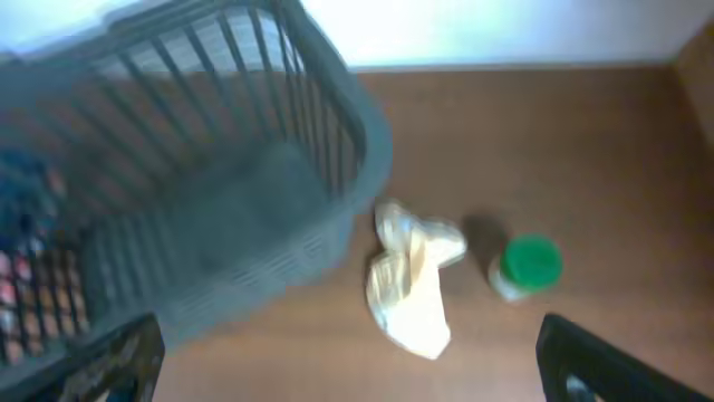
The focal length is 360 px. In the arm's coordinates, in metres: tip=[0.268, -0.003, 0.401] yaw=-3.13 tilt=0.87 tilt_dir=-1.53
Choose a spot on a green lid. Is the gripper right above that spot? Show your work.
Green lid: at (524, 266)
Where the gripper would land: (364, 362)
Gap right in the image ≈ 0.192 m
Gap up in the image ≈ 0.104 m
Image right, in the arm's axes = (cos(yaw), sin(yaw)) = (cos(-3.13), sin(-3.13)) = (-1.000, -0.012)
Image up, in the arm's axes = (-sin(yaw), cos(yaw)) = (0.012, -1.000)
Move = gap right × image right + gap up × image up = 0.192 × (-1.000, -0.012) + 0.104 × (0.012, -1.000) = (-0.191, -0.106) m
Target = tip + move = (0.268, -0.003) + (-0.191, -0.106) = (0.077, -0.109) m
Distance to move = √((-0.191)² + (-0.106)²) = 0.218 m
Lined up (within 0.02 m)? 0.218 ≥ 0.02, so no
